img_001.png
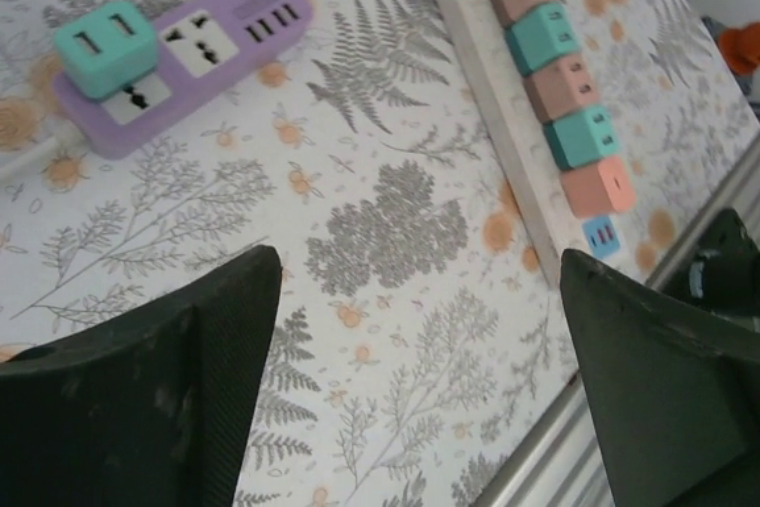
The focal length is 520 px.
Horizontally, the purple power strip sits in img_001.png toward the left.
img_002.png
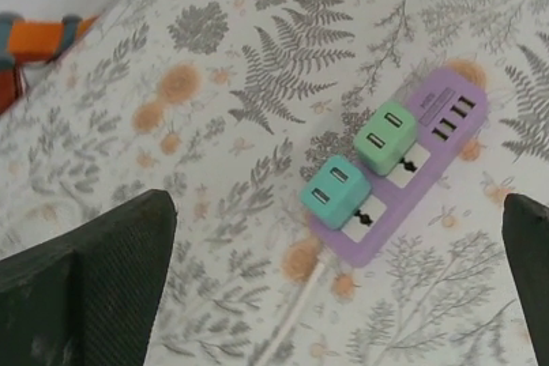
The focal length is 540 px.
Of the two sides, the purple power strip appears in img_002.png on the right.
